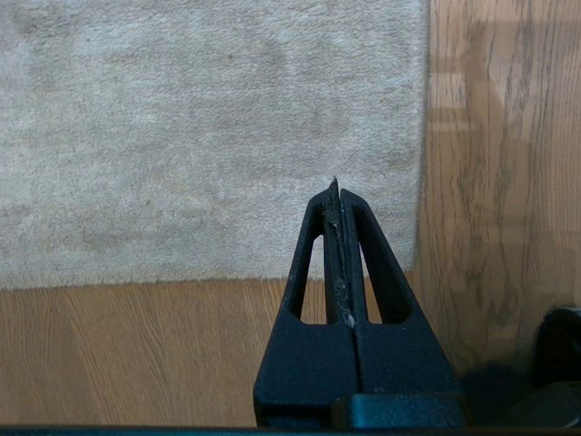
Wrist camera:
> How far is pixel (347, 173) from where the picture was taken? Report lengths in cm. Round it. Write numbers in words.
forty-eight centimetres
> camera to pixel (580, 396) distance pls
Report lengths in cm. Round it. Write numbers in words.
thirty-four centimetres
> Estimate the distance between the camera and pixel (46, 269). Report lengths in cm. Round it. Write numbers in words.
fifty-five centimetres
> Depth estimate for pixel (192, 146), please. Report lengths in cm. Round it. Write numbers in words.
forty-eight centimetres
